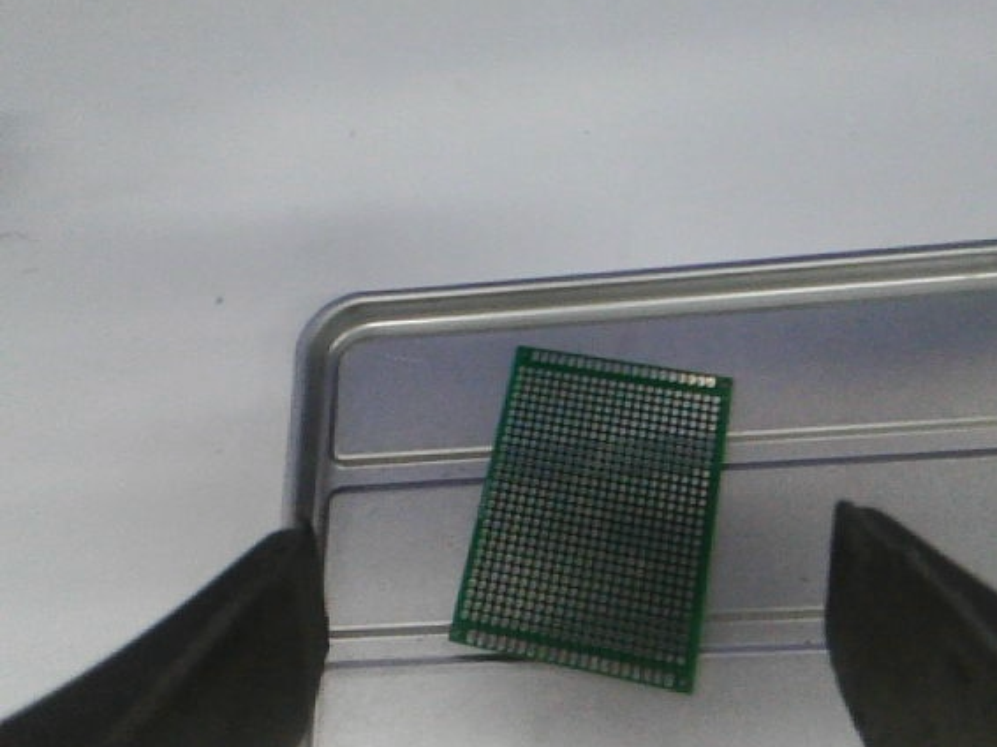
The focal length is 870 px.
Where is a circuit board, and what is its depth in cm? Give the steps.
Location: (599, 515)
Edges: (570, 666), (628, 361)
Span in pixels = √((628 - 570)² + (666 - 361)²) = 310 px
True span ≈ 8.0 cm
Depth = focal length · true span / span in pixels = 870 · 8.0 / 310 = 22.5 cm
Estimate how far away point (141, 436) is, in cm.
25.0
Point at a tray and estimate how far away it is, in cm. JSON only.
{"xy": [354, 340], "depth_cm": 25.2}
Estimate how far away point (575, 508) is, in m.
0.225
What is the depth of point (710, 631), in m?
0.210
